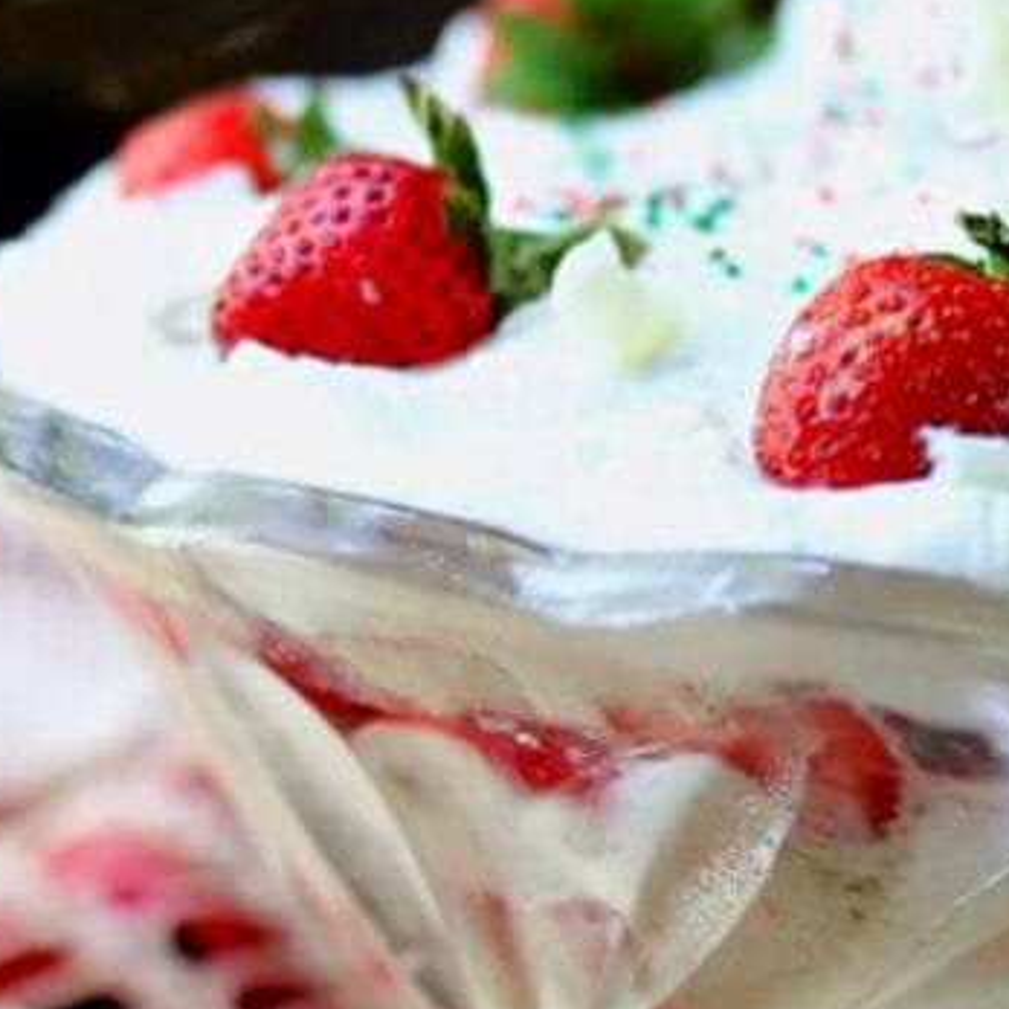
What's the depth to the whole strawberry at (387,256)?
19.3 in.
